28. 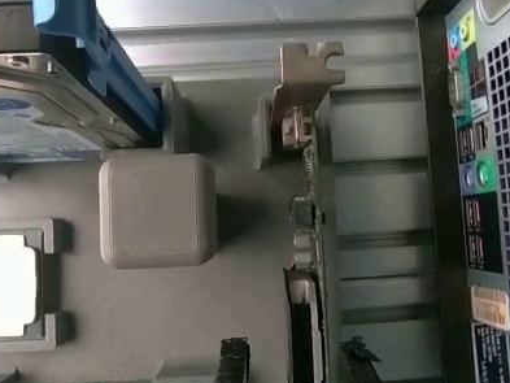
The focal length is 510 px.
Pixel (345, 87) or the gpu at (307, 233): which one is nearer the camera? the gpu at (307, 233)
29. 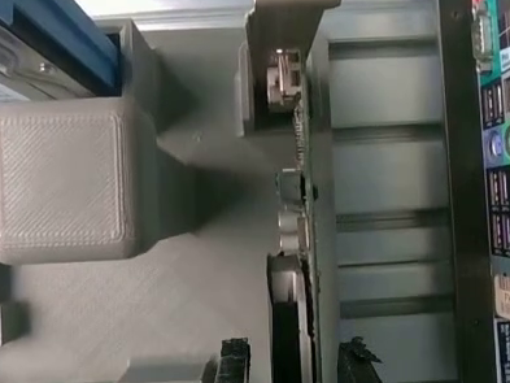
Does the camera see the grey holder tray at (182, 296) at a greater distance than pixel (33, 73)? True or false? true
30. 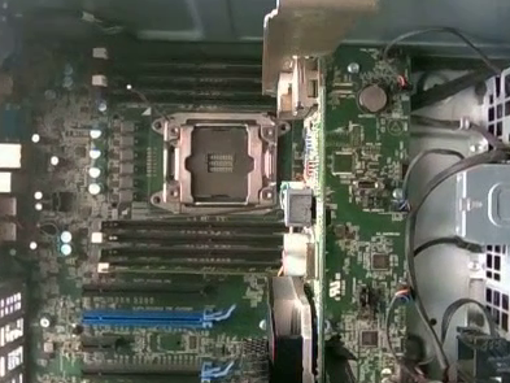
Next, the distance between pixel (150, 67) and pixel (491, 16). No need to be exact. Straight line: 0.24 m.
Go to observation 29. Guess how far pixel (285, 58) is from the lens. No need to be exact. About 0.15 m.
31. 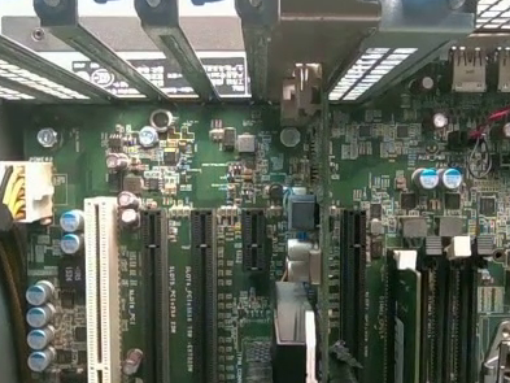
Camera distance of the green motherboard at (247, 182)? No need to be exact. Depth: 0.21 m.
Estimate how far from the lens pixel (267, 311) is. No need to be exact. About 0.21 m.
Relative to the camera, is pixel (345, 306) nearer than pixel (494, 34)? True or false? false
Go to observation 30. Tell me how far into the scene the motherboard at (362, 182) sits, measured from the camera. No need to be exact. Close to 0.37 m.
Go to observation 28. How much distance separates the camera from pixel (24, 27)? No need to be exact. I'd estimate 0.12 m.
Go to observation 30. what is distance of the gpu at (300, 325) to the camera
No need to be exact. I'd estimate 0.14 m.
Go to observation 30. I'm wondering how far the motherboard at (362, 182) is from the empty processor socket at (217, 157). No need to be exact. Roughly 0.11 m in a straight line.
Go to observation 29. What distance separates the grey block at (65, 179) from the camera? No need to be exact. 0.09 m from the camera.
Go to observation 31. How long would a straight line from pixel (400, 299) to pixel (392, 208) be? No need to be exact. 0.04 m or so.
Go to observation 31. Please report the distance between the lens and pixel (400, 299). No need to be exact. Depth: 0.20 m.
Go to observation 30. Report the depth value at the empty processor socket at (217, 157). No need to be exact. About 0.38 m.
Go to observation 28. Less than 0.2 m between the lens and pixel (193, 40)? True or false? false
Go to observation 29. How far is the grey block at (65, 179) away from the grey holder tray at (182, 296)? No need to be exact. Looks like 0.15 m.
